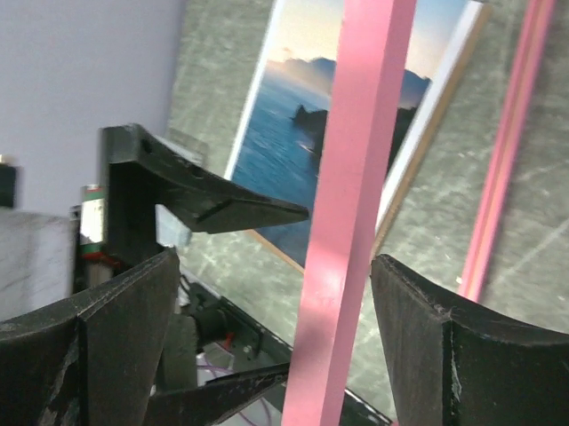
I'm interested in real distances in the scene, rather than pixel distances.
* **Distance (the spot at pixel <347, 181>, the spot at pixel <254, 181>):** 49.0 cm.
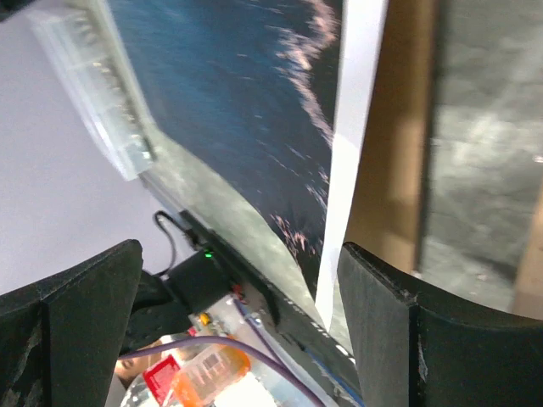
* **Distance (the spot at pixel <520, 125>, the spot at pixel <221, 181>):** 23.8 cm.
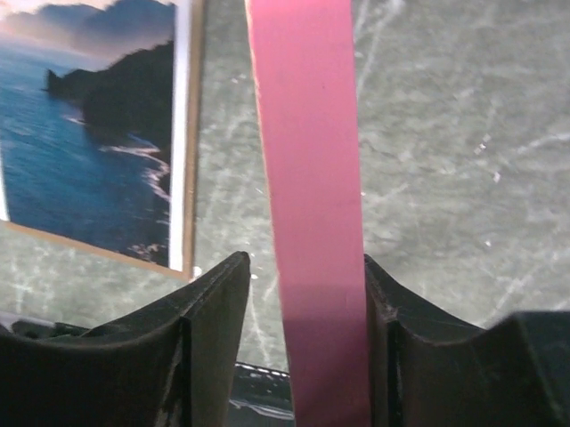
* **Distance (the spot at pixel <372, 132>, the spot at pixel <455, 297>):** 19.7 cm.
